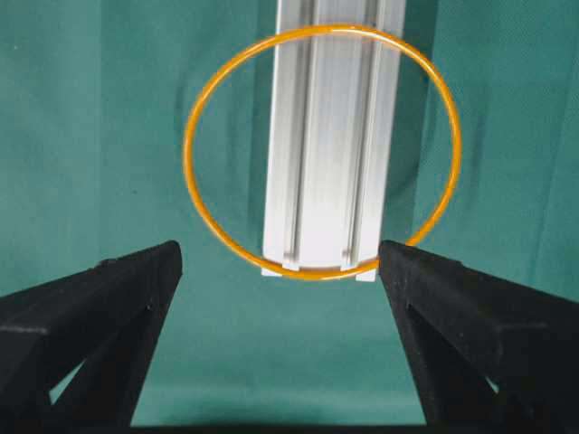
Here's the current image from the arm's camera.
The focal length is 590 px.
**Question:** the camera and the spot at pixel column 386, row 66 more than 10 centimeters apart? True or false?
**Answer:** True

**Question:** Give the depth of the spot at pixel column 553, row 250 relative to the camera. In cm, please.
**Answer:** Around 35.2 centimeters

**Question:** How far is the spot at pixel column 544, row 169 to the spot at pixel column 403, row 66, in cm?
**Answer:** Around 10.2 centimeters

